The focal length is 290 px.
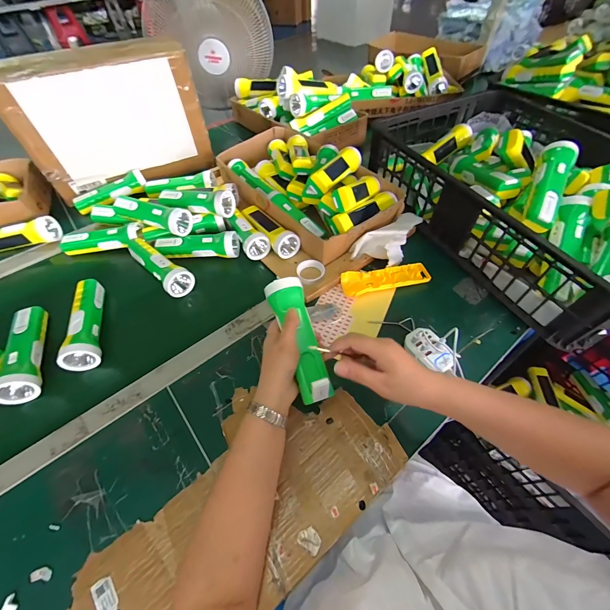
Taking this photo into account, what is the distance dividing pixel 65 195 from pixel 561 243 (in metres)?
1.039

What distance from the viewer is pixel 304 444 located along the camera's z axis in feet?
1.294

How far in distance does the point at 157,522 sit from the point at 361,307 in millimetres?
412

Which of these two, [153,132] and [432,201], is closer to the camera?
[432,201]

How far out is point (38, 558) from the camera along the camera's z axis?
1.098ft

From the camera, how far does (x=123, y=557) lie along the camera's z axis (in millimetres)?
333

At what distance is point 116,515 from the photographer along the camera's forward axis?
357 mm

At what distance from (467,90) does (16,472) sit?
6.159ft

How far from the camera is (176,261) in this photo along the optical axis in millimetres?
601

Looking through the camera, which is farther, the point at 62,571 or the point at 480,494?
the point at 480,494

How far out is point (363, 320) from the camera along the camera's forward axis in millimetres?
510

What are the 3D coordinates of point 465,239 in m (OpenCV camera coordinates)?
(0.306, -0.124, 0.561)

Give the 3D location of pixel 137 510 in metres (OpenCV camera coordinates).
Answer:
(-0.205, 0.251, 0.358)

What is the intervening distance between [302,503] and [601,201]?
598 mm

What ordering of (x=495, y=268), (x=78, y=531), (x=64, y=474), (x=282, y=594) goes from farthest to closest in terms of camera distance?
(x=495, y=268), (x=64, y=474), (x=78, y=531), (x=282, y=594)

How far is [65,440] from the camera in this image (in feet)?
1.345

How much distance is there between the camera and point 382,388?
31.1cm

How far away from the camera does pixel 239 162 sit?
71.3cm

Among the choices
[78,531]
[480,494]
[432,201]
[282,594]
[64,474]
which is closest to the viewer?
[282,594]

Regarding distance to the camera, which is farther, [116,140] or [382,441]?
[116,140]

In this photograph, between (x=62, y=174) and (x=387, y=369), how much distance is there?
838 millimetres

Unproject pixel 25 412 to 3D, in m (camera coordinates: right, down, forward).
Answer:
(-0.436, 0.168, 0.458)

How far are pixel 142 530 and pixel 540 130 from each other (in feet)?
3.795
